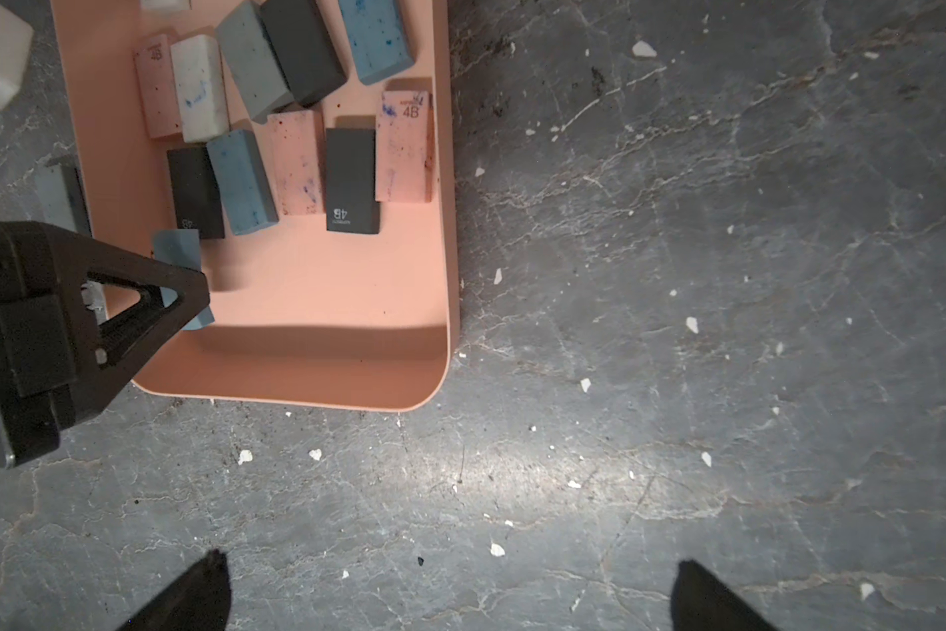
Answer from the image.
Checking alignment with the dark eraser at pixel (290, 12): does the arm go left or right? Left
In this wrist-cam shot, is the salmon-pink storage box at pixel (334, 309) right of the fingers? Nope
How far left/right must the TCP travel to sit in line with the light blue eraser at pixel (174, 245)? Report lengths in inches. Left: 5.9 in
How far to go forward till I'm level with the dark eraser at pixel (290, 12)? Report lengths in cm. Approx. 18.0 cm
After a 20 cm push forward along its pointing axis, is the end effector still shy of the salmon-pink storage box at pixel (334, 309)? Nope
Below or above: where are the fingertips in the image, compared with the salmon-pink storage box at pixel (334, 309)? Below
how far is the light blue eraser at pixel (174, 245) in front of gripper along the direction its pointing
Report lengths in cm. Approx. 16.6 cm
